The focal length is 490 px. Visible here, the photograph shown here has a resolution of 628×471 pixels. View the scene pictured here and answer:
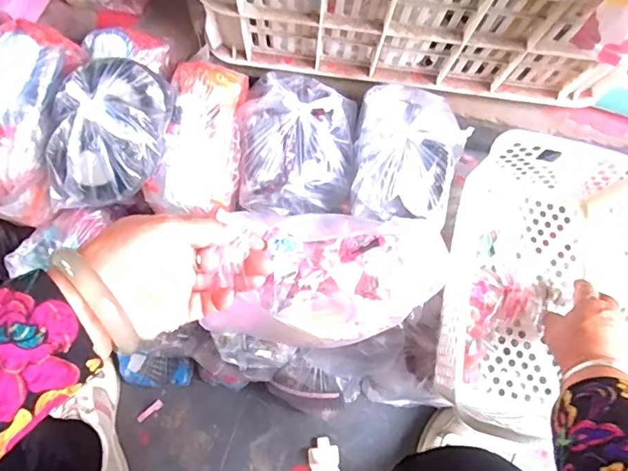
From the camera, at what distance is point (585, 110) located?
2.038 ft

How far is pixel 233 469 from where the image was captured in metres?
0.680

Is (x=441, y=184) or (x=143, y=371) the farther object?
(x=143, y=371)

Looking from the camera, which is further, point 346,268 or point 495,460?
point 346,268

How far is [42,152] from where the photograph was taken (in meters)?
0.515

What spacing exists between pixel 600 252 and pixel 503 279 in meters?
0.145

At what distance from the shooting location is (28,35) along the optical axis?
51.8 centimetres

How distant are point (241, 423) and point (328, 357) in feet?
0.675

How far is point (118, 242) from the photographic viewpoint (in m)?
0.286

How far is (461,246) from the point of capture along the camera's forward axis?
1.856 ft

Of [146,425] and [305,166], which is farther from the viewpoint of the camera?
[146,425]

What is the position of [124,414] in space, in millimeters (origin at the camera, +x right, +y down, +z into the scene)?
(-266, 251, 687)

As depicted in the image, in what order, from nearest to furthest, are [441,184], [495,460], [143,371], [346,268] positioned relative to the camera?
[495,460] < [346,268] < [441,184] < [143,371]

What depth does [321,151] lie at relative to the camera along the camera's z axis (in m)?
0.540

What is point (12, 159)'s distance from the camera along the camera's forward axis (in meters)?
0.492

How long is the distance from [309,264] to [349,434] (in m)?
0.332

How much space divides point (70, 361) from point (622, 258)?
25.44 inches

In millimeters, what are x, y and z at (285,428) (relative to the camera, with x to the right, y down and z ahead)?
(-41, 272, 696)

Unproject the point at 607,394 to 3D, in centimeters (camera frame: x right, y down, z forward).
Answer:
(22.4, 12.1, 38.1)

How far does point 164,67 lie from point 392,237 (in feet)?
1.099

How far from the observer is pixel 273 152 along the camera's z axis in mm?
542

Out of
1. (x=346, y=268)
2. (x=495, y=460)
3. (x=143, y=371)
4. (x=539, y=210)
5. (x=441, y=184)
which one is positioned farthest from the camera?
(x=143, y=371)

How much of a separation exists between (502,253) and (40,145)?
52.2 centimetres
